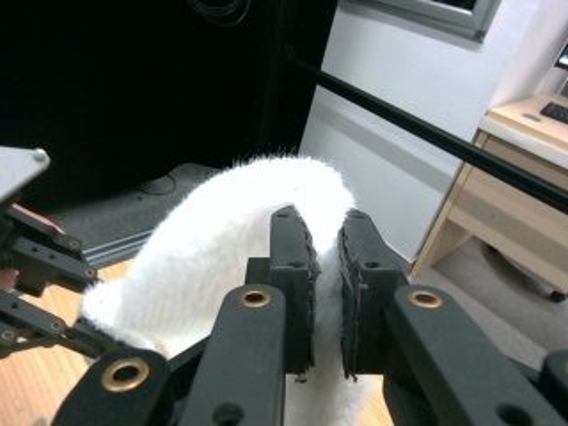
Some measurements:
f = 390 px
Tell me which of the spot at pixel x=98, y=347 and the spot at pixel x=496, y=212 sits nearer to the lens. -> Of the spot at pixel x=98, y=347 and the spot at pixel x=496, y=212, the camera is closer to the spot at pixel x=98, y=347.
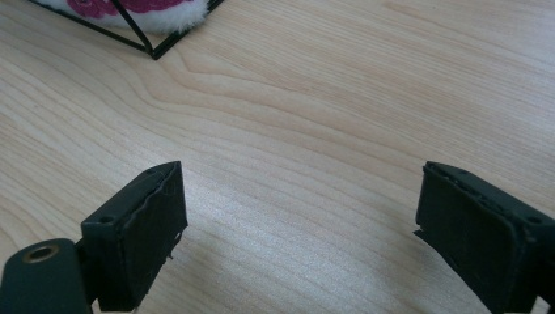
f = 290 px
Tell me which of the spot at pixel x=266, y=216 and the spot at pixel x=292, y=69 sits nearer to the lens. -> Of the spot at pixel x=266, y=216 and the spot at pixel x=292, y=69, the camera is closer to the spot at pixel x=266, y=216.
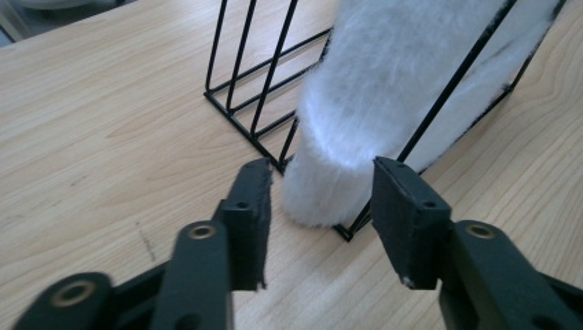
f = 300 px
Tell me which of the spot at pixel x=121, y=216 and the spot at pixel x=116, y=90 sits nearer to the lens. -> Of the spot at pixel x=121, y=216 and the spot at pixel x=116, y=90, the camera is closer to the spot at pixel x=121, y=216.
